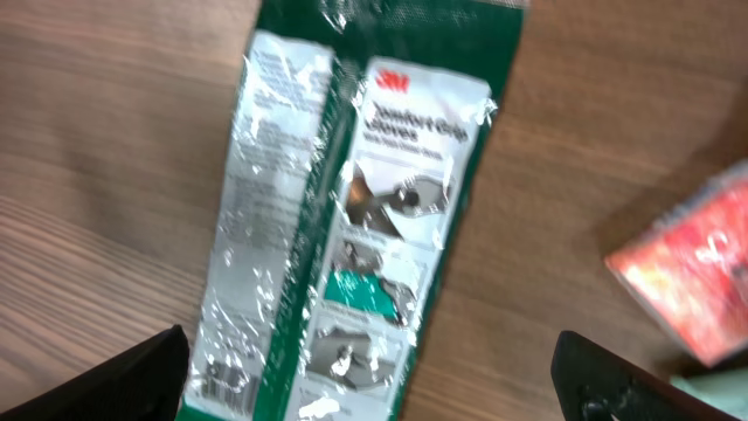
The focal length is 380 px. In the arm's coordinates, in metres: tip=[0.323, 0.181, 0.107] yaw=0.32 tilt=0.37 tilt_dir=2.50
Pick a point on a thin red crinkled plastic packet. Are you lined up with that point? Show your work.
Thin red crinkled plastic packet: at (681, 268)
Spot straight below the gripper: (417, 249)
Offset right in the image ≈ 0.113 m
Offset up in the image ≈ 0.004 m
Image right, in the arm's axes = (cos(yaw), sin(yaw)) = (cos(0.32), sin(0.32)) = (0.949, 0.315)
Image up, in the arm's axes = (-sin(yaw), cos(yaw)) = (-0.315, 0.949)
Move = offset right · image right + offset up · image up = 0.113 · (0.949, 0.315) + 0.004 · (-0.315, 0.949) = (0.106, 0.039) m
Target = tip + move = (0.323, 0.181) + (0.106, 0.039) = (0.429, 0.220) m
Distance to move = √(0.106² + 0.039²) = 0.113 m
Lined up (within 0.02 m)? 0.113 ≥ 0.02, so no
